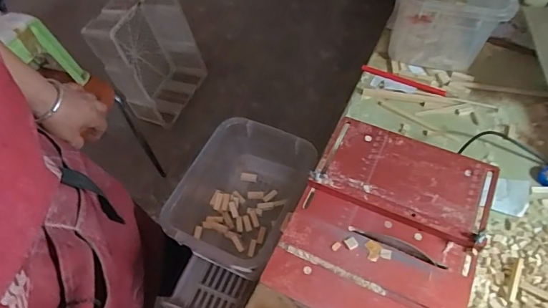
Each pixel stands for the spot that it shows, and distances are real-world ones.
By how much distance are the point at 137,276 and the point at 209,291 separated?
12.4cm

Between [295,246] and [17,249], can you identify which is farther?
[295,246]

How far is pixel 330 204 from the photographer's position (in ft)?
1.562

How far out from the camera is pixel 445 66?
0.724 m

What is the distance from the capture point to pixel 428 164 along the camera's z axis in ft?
1.599

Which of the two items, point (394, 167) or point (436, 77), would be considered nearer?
point (394, 167)

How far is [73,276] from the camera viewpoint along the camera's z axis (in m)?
0.375

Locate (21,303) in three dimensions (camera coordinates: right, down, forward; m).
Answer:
(-0.172, 0.102, 0.279)

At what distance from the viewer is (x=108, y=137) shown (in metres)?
1.549

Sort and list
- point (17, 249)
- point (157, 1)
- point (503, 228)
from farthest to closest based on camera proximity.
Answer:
1. point (157, 1)
2. point (503, 228)
3. point (17, 249)

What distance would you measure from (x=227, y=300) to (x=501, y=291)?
15.75 inches

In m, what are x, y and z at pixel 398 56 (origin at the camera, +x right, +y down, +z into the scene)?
(0.226, -0.176, 0.742)

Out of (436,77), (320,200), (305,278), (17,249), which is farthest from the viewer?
(436,77)

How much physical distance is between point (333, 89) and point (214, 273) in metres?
1.241

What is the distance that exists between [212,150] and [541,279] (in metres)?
0.518

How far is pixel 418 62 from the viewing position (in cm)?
73.4

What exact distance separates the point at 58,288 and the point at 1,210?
17.4 cm

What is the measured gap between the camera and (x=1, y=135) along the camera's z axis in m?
0.227

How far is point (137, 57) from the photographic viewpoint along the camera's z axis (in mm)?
1542

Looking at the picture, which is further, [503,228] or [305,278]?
[503,228]

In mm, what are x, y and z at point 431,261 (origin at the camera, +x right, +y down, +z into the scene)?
(165, 112, 428)

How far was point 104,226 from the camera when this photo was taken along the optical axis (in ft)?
1.644

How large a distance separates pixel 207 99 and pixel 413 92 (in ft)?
3.592
